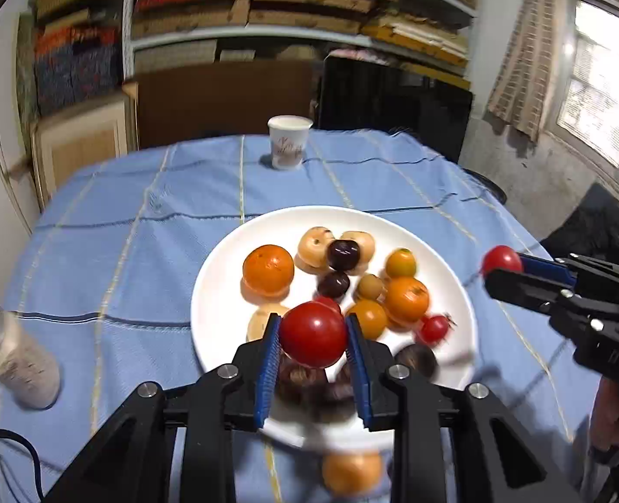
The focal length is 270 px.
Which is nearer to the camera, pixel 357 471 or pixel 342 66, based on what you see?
pixel 357 471

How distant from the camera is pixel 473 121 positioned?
1.369 metres

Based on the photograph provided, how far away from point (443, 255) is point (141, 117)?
126.9 cm

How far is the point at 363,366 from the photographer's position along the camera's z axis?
8.4cm

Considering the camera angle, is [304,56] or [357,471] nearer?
[357,471]

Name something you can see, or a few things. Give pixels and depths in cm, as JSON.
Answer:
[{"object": "white plate", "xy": [216, 283], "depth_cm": 22.6}, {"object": "red tomato", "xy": [314, 335], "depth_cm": 10.6}, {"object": "blue checked cloth", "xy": [112, 252], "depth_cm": 26.8}]

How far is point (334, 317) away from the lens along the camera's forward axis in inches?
4.42

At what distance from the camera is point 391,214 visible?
387 millimetres

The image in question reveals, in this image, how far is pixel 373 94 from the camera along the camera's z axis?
1.116 meters

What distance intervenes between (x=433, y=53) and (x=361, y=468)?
65.83 inches

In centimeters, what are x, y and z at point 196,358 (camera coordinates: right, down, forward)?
(-9.6, 9.1, 19.9)

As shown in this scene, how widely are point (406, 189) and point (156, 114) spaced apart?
111.6cm

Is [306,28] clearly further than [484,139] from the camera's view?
No

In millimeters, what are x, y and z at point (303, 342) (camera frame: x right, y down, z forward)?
(-3, 38, 106)

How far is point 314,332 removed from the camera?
0.349ft

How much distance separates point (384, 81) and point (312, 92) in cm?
36.5

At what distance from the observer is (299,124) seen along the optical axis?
16.13 inches

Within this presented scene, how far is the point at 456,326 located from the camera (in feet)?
0.723
